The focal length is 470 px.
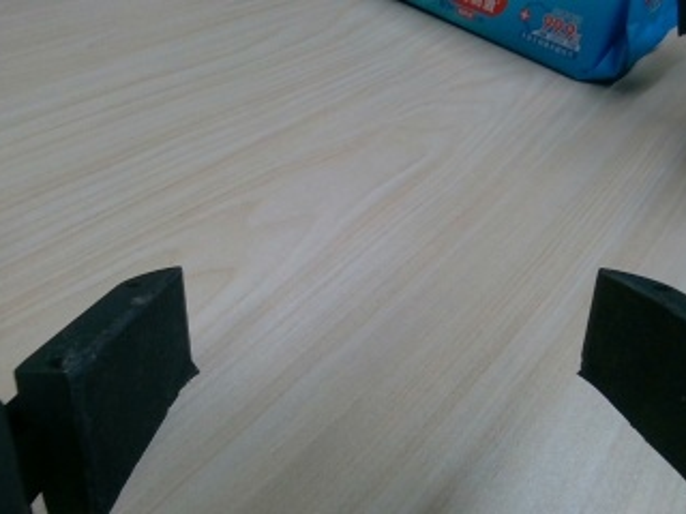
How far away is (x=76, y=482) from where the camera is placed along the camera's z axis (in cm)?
6.3

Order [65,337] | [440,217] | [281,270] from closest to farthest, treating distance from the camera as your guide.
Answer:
[65,337] < [281,270] < [440,217]

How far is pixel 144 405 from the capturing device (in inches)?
3.05

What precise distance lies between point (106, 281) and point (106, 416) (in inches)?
4.21

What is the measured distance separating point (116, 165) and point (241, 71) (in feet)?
0.322

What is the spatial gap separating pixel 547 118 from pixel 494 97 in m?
0.032

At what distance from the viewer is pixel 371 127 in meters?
0.236

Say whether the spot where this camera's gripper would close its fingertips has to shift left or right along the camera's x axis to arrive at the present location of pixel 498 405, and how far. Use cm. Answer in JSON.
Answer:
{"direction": "right", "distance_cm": 3.8}

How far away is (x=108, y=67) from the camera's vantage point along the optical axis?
25.2 centimetres

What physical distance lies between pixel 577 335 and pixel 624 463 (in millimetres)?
44

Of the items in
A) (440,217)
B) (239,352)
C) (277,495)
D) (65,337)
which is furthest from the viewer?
(440,217)

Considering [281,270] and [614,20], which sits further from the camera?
[614,20]

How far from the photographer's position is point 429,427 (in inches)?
5.38

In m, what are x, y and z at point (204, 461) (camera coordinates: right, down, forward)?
(-0.037, 0.055, 0.125)

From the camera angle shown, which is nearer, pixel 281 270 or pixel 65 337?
pixel 65 337

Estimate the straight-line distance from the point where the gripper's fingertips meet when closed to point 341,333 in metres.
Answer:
0.047

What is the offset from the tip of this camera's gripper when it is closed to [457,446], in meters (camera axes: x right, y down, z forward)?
(0.023, 0.047, 0.020)

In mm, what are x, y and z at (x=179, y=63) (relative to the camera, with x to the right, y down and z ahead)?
(-92, -109, 261)

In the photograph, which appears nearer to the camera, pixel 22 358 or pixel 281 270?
pixel 22 358

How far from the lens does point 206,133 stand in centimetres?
22.1

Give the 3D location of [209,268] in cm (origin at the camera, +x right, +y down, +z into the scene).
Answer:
(-4.8, 0.4, 16.8)

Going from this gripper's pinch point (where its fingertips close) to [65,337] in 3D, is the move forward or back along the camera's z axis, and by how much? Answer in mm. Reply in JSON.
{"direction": "back", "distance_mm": 46}

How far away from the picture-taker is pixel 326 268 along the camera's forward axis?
0.568ft

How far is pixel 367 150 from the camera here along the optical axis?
22.3cm

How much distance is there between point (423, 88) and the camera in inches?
10.49

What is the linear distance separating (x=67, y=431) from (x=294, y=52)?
266 mm

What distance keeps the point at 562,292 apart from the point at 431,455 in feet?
0.277
